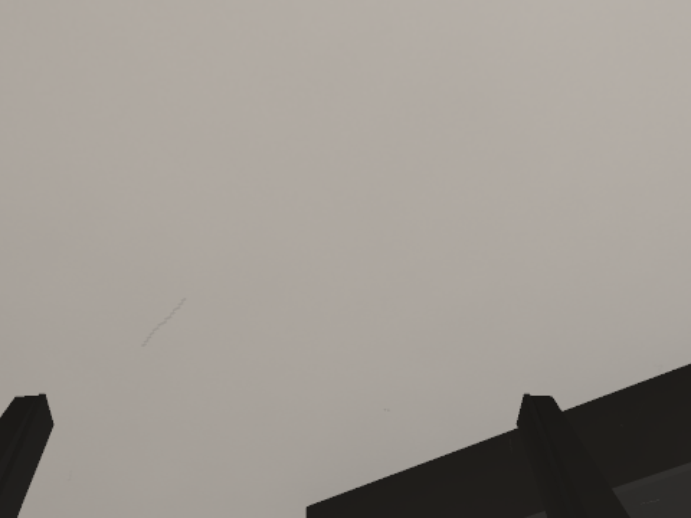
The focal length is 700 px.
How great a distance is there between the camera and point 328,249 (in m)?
0.119

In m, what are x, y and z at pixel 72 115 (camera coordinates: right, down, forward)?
(-0.041, -0.021, 0.103)

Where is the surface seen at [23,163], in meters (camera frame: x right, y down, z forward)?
(-0.050, -0.015, 0.107)

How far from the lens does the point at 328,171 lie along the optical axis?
11.0 centimetres

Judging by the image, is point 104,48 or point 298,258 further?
point 298,258

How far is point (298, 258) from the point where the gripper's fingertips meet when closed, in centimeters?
2.7

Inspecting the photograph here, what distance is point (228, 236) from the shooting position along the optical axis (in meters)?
0.117

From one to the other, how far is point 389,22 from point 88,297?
0.070 meters

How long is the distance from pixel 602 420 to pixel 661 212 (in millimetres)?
44

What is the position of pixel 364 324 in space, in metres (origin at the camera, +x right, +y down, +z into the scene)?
(0.004, 0.012, 0.129)

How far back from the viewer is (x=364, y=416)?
143mm

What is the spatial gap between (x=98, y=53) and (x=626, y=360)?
10.9cm

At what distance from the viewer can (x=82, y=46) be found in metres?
0.097

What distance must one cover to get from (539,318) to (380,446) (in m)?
0.045

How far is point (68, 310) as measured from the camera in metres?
0.124

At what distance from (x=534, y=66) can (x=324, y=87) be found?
0.031m

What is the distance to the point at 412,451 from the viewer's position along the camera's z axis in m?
0.150

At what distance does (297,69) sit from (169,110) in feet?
0.066

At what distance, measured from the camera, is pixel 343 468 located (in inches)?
6.00

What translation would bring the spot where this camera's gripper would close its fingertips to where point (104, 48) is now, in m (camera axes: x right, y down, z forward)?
(-0.024, -0.056, -0.026)

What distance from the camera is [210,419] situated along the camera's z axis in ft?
0.466
